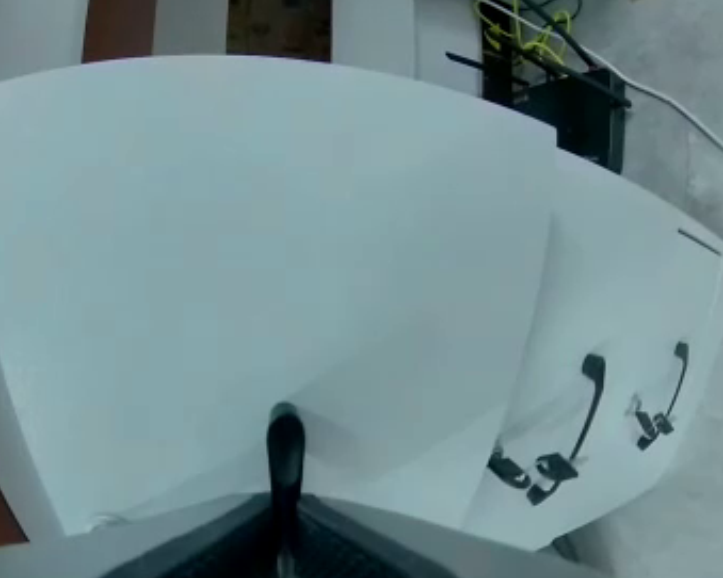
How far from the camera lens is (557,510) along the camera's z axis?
0.873ft

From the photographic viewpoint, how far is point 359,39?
1.798 feet

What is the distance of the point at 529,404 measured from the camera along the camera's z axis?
20.5cm

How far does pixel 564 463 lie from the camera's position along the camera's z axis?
0.605ft

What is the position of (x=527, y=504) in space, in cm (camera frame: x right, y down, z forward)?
(15.2, 17.5, 23.8)

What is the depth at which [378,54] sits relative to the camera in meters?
0.565

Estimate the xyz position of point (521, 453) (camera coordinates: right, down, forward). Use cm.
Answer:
(12.0, 11.2, 21.3)

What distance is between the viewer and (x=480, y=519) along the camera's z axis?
0.729 ft

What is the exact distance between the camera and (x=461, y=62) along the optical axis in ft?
1.988

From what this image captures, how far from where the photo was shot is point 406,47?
1.907 ft

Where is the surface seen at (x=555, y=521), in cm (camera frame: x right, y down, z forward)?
(21.4, 22.5, 27.3)

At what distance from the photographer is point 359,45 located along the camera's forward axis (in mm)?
550
